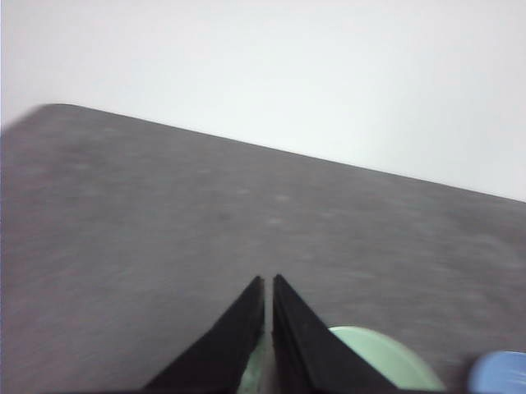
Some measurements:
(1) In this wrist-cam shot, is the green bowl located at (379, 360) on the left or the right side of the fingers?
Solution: right
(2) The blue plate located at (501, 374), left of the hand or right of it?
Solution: right
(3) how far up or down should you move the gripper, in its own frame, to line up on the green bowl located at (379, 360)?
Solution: down 18.3 cm
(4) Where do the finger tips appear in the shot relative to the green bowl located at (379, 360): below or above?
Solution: above
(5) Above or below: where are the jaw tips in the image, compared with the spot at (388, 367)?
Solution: above
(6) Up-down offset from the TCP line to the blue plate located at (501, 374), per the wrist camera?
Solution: down 25.0 cm
